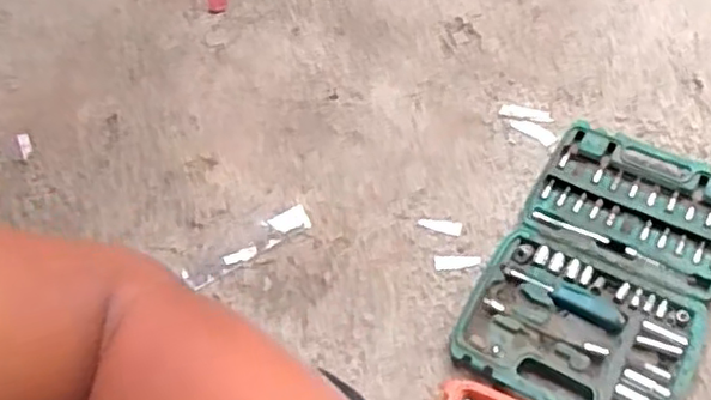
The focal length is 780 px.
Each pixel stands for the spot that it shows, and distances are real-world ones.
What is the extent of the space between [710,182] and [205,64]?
76.3 cm

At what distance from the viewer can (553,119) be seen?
43.45 inches

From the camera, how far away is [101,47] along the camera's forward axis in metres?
1.266

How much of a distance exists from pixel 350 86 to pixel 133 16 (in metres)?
0.403

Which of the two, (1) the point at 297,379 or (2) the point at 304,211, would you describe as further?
(2) the point at 304,211

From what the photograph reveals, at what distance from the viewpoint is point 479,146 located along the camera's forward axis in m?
1.086

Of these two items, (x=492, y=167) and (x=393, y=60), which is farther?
(x=393, y=60)

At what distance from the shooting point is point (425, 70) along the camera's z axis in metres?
1.176

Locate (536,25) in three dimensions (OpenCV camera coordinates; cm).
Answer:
(29.0, -27.9, 121.1)

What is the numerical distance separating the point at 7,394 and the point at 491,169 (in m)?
0.827

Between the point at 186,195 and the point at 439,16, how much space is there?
49.0 centimetres

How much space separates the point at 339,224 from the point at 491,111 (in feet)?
0.936

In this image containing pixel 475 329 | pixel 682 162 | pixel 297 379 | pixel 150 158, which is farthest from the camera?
pixel 150 158

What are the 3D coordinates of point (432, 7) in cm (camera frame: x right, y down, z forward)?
(12.6, -31.4, 124.0)

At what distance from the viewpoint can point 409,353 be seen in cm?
92.5

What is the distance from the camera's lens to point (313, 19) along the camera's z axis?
49.67 inches

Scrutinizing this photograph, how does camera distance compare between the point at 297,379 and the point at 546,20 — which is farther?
the point at 546,20

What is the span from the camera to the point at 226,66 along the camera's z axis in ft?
3.988

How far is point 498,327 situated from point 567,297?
0.091 metres

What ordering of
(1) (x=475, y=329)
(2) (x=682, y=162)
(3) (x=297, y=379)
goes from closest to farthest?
(3) (x=297, y=379) < (1) (x=475, y=329) < (2) (x=682, y=162)

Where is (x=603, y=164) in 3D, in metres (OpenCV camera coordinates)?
(0.330, -0.048, 1.016)

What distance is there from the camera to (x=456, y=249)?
3.277ft

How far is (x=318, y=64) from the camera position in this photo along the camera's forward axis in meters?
1.206
